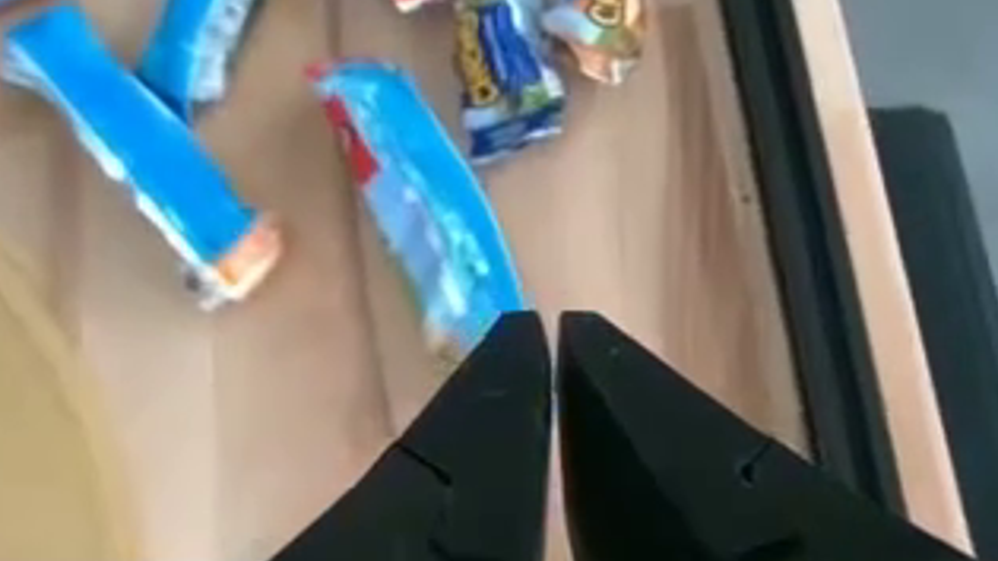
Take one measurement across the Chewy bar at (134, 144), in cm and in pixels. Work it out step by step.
Actual size: about 11.9 cm
Edges: (28, 23), (255, 283)
Size in the image = sqrt((255 - 28)^2 + (283 - 23)^2) = 345 px
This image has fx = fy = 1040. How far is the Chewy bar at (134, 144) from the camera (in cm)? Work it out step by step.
Distance = focal length * actual size / size in the image = 1040 * 11.9 / 345 = 35.9 cm
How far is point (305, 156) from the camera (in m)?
0.36
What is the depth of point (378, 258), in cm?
34.4
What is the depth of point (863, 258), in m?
0.33
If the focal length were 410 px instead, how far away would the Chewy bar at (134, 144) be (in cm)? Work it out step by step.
Distance = focal length * actual size / size in the image = 410 * 11.9 / 345 = 14.1 cm
